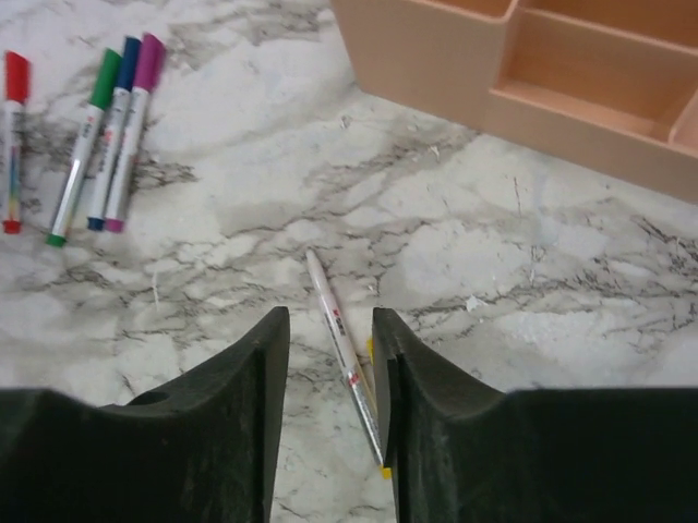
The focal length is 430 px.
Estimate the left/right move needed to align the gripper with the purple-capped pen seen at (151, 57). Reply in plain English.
Probably 128 mm to the left.
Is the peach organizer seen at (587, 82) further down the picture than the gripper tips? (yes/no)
No.
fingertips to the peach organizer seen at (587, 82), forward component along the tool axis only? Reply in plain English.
Roughly 121 mm ahead of the tips.
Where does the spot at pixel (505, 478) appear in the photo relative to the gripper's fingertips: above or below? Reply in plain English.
In the photo, the spot at pixel (505, 478) is below the gripper's fingertips.
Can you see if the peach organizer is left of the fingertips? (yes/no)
No
